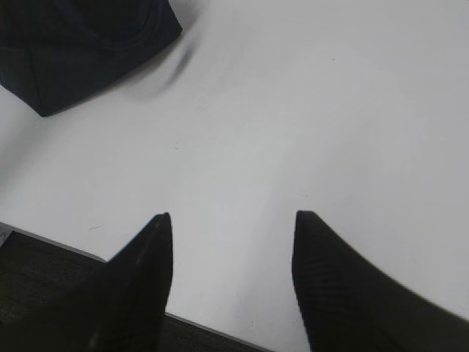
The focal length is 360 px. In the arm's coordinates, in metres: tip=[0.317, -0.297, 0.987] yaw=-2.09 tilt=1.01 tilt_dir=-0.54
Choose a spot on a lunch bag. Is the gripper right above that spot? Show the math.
Lunch bag: pixel (74, 44)
Going straight down, the gripper lands at: (221, 336)
Gap right in the picture ≈ -0.160 m
Gap up in the picture ≈ 0.275 m
Picture right, in the arm's axes = (cos(yaw), sin(yaw)) = (cos(-2.09), sin(-2.09)) = (-0.496, -0.868)
Picture up, in the arm's axes = (-sin(yaw), cos(yaw)) = (0.868, -0.496)
Move = gap right × picture right + gap up × picture up = -0.160 × (-0.496, -0.868) + 0.275 × (0.868, -0.496) = (0.318, 0.002) m
New position = tip + move = (0.317, -0.297) + (0.318, 0.002) = (0.635, -0.295) m
Distance to move = √(0.318² + 0.002²) = 0.318 m
Lined up (within 0.02 m)? 0.318 ≥ 0.02, so no
